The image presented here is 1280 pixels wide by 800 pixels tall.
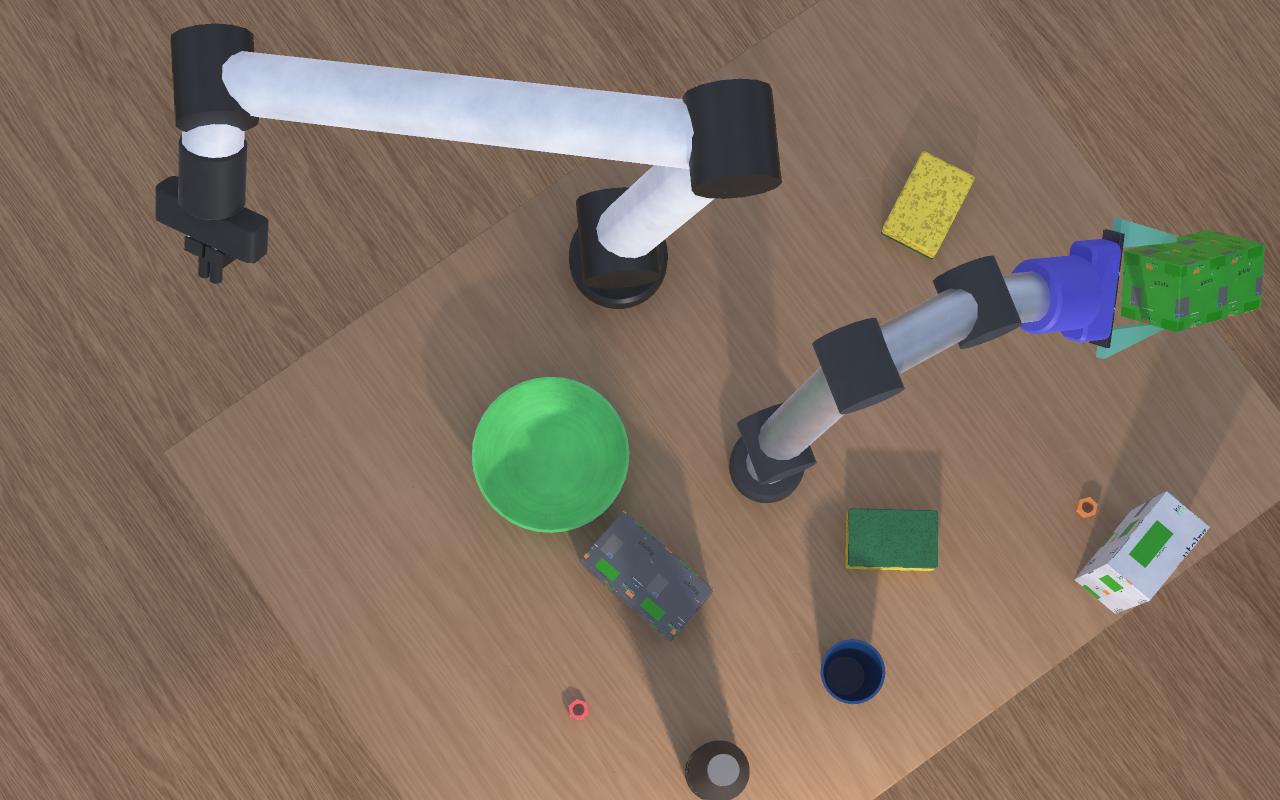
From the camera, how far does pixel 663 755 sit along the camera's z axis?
2449 millimetres

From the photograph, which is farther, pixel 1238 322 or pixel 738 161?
pixel 1238 322

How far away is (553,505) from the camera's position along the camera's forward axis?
97.77 inches

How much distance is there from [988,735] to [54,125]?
163.0 centimetres

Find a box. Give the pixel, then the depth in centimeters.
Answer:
[1192,280], 221.8 centimeters

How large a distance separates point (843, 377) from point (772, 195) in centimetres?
59.2

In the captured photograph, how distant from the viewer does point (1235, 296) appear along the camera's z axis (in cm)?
226.3

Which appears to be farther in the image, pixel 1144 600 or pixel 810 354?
pixel 810 354

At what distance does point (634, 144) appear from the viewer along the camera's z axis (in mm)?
2105

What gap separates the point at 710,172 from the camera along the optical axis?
2061mm

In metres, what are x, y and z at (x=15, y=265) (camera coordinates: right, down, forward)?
(-0.915, -0.197, 3.441)

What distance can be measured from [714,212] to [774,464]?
365 millimetres

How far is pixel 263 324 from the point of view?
11.253ft

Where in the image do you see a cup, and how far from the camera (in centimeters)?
(852, 671), 246.1 centimeters

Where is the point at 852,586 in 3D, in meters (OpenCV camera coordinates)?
(0.224, 0.197, 2.480)

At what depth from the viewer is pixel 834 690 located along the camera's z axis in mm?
2458

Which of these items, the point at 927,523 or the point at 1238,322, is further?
the point at 1238,322

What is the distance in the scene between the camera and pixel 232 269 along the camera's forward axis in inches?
135.56

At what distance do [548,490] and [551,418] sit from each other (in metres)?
0.077
